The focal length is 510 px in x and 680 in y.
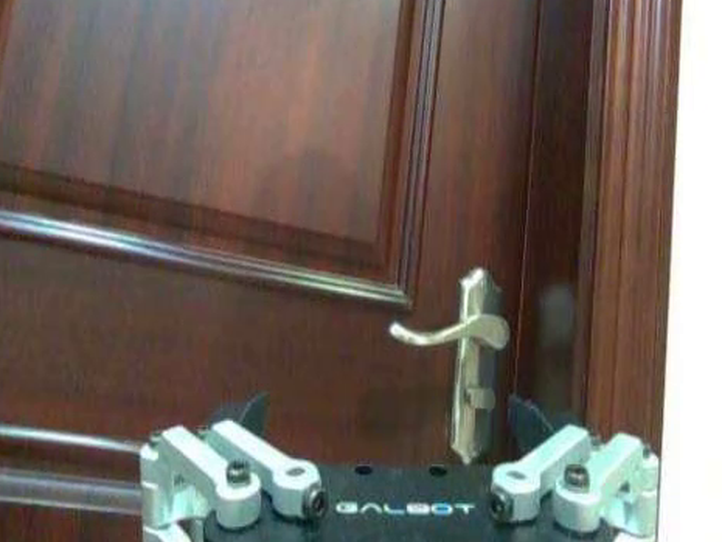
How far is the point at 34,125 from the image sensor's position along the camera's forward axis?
441 mm

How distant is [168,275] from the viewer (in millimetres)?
462

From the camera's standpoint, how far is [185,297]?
1.525 feet

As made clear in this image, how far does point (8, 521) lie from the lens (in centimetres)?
43.0

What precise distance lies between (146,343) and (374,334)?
0.212 metres

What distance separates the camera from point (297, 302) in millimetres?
486

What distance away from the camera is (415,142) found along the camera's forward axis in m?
0.518

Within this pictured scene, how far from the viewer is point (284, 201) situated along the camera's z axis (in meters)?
0.488

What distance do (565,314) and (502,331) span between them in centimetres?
5.9

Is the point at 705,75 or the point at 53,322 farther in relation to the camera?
the point at 705,75

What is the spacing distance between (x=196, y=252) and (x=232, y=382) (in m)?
0.097

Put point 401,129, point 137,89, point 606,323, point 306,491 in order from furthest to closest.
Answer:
point 401,129
point 137,89
point 606,323
point 306,491

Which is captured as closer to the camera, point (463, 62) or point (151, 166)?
point (151, 166)

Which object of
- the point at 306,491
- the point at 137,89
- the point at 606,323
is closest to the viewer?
the point at 306,491

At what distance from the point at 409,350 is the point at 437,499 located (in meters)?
0.380

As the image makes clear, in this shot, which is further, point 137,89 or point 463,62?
point 463,62

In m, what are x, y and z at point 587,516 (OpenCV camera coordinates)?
(0.054, 0.044, 0.121)

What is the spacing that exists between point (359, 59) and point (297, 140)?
0.091 meters

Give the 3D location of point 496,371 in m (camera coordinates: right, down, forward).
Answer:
(0.138, 0.077, 0.516)

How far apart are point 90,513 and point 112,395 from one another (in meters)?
0.077

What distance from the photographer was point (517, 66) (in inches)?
21.43

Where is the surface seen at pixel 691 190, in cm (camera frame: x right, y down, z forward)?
(31.4, -5.8, 46.9)

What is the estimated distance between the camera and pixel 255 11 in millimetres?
487
